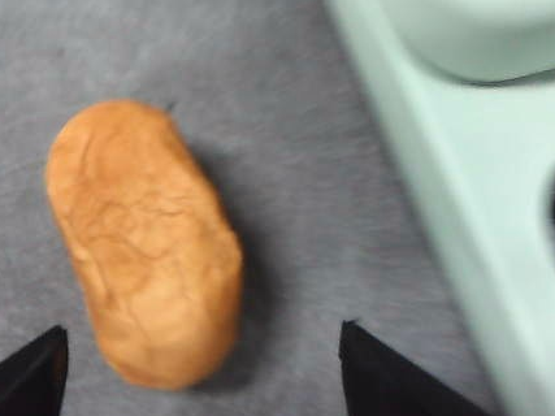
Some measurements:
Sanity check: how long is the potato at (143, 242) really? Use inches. Around 3.6 inches, longest side.
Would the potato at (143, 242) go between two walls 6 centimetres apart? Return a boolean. true
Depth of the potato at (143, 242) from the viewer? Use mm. I'd estimate 166 millimetres.
